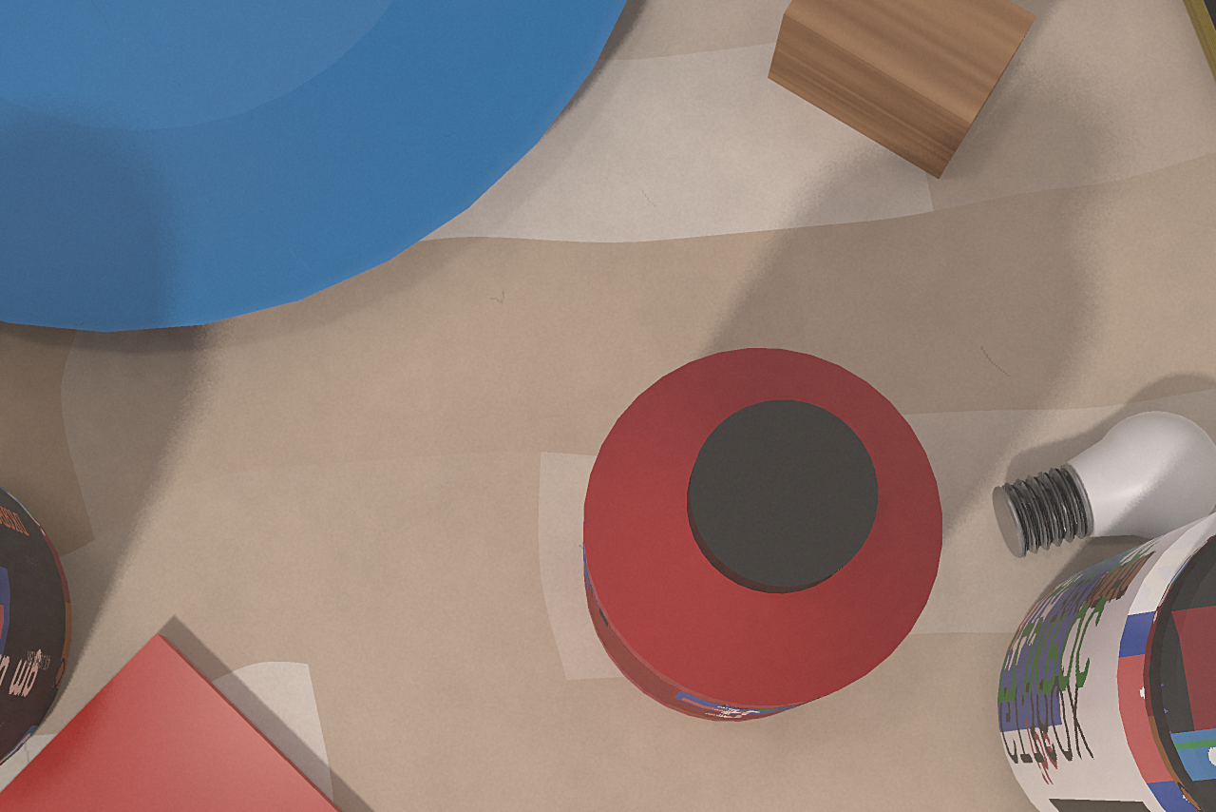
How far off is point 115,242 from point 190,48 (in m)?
0.052

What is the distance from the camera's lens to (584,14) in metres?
0.481

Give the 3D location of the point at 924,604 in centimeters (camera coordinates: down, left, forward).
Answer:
(3.5, -5.6, 38.3)

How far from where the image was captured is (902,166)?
0.498 metres

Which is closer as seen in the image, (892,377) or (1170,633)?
(1170,633)

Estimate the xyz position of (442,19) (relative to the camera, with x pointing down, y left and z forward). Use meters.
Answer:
(-0.088, 0.038, 0.495)

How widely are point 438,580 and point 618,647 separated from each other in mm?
76

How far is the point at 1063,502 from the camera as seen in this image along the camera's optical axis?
465mm

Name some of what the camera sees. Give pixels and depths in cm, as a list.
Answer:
- block (900,67): 45.8 cm

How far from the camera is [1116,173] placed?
0.498 meters

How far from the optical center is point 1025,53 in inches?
19.81

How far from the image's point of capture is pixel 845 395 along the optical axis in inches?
14.99

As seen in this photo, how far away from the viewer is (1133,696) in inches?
14.24

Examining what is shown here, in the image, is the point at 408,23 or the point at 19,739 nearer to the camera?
the point at 19,739

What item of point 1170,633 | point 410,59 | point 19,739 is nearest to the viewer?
point 1170,633

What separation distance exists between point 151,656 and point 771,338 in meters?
0.155

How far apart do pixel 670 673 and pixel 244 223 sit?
0.161 m

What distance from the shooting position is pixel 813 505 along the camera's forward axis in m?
0.343
